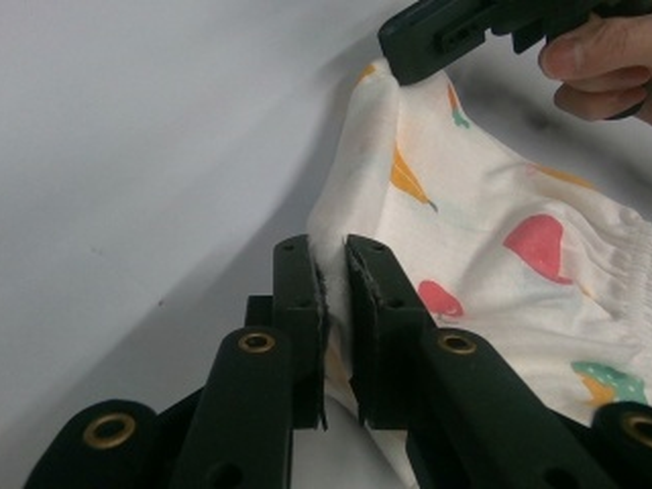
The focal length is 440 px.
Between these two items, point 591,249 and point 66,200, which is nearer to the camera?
point 66,200

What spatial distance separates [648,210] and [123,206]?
284 millimetres

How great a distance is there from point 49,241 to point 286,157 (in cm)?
8.2

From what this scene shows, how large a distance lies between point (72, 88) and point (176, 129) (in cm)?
3.4

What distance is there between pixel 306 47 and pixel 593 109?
0.482ft

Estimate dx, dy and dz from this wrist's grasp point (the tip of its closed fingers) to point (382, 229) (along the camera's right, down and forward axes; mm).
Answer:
(15, -11, 15)

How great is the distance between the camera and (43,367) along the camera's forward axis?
90mm

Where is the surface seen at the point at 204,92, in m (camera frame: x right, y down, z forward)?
(-0.044, -0.056, 0.158)

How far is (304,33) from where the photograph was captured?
208 millimetres

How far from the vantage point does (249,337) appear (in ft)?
0.230

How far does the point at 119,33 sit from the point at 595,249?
0.701 feet

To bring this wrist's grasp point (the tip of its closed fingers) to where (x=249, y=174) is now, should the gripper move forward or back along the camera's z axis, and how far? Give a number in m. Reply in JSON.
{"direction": "forward", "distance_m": 0.034}

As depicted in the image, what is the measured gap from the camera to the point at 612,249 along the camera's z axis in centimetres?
20.4

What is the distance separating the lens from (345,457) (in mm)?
107

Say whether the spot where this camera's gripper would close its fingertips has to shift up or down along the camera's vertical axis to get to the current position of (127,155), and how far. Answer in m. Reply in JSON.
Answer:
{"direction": "up", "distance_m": 0.033}

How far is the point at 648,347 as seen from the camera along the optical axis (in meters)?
0.176

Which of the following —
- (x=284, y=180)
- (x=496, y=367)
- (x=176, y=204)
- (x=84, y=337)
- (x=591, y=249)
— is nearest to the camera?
(x=496, y=367)

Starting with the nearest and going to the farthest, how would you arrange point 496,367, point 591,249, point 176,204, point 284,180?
point 496,367, point 176,204, point 284,180, point 591,249

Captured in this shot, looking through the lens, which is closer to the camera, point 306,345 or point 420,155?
point 306,345

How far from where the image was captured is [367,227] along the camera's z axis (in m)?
0.111

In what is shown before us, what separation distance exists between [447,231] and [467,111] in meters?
0.109

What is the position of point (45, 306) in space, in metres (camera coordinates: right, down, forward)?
(-0.066, 0.015, 0.097)

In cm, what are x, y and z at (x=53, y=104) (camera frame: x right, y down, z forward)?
(-8.3, -4.3, 12.7)

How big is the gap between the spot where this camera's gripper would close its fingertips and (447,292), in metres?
0.044

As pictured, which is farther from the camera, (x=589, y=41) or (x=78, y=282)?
(x=589, y=41)

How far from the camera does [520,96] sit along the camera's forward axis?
0.275m

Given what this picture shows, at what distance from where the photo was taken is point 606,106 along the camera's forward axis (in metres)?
0.229
